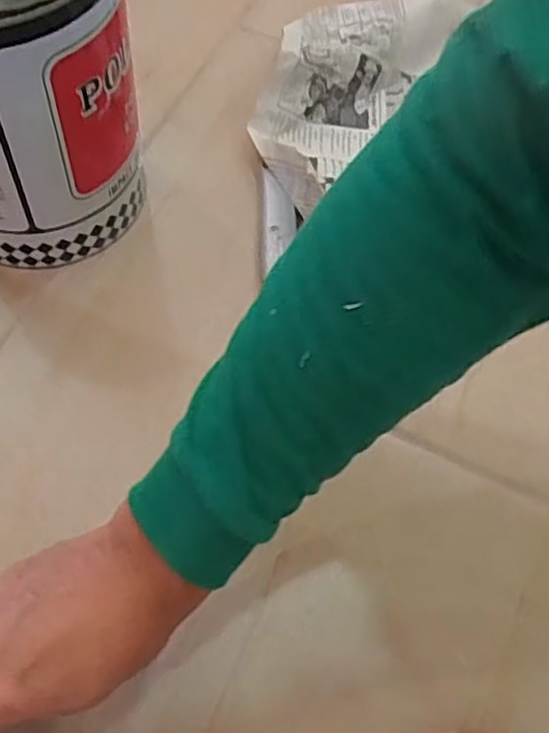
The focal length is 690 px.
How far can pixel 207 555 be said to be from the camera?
0.313m

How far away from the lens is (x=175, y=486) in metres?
0.315

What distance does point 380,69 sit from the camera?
2.057ft

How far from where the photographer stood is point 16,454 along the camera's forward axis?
442 mm

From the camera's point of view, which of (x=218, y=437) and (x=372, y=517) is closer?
(x=218, y=437)

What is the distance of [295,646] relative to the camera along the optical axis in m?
0.409

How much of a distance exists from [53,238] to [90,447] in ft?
0.525

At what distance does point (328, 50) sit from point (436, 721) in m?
0.511

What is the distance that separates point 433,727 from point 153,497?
22.1 cm

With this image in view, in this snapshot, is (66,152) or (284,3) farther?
(284,3)

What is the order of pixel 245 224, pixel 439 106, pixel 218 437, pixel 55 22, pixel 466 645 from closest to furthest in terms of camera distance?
pixel 439 106
pixel 218 437
pixel 55 22
pixel 466 645
pixel 245 224

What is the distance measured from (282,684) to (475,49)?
0.340 metres

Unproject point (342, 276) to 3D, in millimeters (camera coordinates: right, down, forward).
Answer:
(27, -36, 282)

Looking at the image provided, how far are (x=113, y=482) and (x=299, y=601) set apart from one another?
0.139 metres

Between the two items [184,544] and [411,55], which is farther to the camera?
[411,55]

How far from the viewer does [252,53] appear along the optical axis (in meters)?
0.661

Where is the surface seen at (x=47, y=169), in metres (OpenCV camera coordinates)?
(-0.149, -0.130, 0.441)

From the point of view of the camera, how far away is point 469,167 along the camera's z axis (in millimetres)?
256

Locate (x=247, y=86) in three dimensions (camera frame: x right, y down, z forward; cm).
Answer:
(-2.6, -25.6, 63.5)

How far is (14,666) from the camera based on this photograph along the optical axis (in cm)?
29.6

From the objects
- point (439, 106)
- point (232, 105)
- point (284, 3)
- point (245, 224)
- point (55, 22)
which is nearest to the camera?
point (439, 106)

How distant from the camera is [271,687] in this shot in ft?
1.311

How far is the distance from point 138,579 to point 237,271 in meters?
0.281
